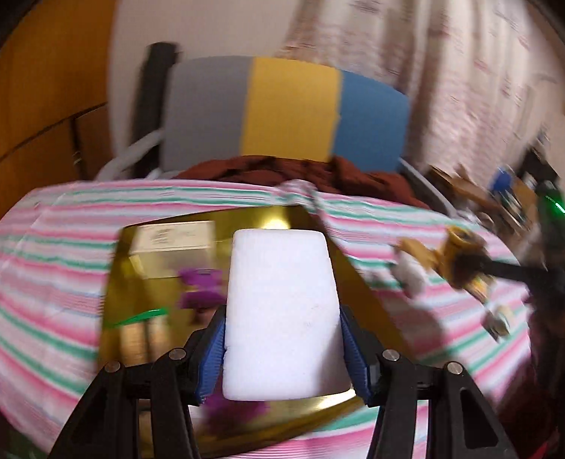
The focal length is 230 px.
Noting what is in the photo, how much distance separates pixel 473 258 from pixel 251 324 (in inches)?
9.55

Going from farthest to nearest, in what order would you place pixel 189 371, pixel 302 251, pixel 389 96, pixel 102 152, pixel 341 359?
pixel 102 152
pixel 389 96
pixel 302 251
pixel 341 359
pixel 189 371

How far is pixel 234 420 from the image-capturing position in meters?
0.131

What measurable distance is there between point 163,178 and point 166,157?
0.339 feet

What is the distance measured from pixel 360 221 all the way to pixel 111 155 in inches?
58.44

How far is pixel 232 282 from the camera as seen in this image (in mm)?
118

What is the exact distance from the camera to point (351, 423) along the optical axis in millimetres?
158

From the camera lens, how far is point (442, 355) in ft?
0.745

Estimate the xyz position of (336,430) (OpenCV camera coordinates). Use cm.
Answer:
(5.2, 18.9, 15.3)

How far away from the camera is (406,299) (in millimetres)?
306

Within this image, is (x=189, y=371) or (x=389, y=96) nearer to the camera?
(x=189, y=371)

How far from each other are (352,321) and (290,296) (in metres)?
0.034

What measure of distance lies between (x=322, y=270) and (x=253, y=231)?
4.8 centimetres

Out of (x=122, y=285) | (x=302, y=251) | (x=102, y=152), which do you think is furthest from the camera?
(x=102, y=152)

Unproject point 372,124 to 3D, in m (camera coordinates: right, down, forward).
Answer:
(0.413, -0.493, 0.933)

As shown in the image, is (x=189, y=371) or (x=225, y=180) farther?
(x=225, y=180)

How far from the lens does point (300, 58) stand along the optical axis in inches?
36.74

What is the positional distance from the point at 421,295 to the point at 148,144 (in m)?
1.010

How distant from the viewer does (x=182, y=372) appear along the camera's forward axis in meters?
0.066

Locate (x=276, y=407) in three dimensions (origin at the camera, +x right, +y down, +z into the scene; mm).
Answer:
(-6, 167, 171)

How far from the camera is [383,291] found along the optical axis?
1.026 ft

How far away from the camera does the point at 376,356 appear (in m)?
0.073

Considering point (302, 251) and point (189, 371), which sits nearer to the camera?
point (189, 371)
